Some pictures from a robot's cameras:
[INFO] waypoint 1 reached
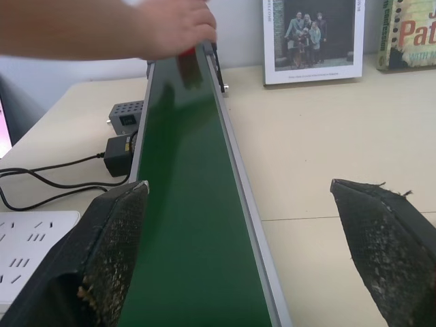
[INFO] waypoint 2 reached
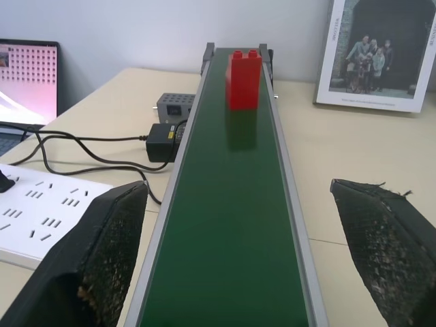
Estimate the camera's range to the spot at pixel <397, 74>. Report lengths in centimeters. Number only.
44.0
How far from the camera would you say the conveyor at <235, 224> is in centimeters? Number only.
17.8
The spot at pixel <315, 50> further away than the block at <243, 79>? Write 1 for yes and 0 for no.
1
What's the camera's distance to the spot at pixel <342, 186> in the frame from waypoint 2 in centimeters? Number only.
9.3
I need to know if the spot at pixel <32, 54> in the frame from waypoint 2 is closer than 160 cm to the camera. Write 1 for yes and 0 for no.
1
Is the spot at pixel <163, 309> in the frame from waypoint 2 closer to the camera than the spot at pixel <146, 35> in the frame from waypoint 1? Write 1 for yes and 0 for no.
1
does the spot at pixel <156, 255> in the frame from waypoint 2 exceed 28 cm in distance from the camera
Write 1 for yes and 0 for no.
0
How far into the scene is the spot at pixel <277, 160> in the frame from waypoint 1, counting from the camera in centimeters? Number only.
33.2
